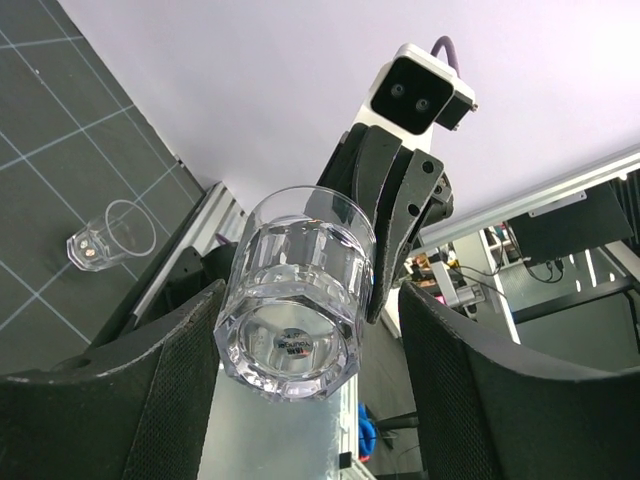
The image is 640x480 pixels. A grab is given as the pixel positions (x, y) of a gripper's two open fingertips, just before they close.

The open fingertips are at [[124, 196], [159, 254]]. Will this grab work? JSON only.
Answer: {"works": false, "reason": "off_balance"}

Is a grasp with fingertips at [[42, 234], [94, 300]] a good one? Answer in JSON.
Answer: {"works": false, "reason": "misses"}

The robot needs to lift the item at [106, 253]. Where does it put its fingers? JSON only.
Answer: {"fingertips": [[95, 204], [138, 267]]}

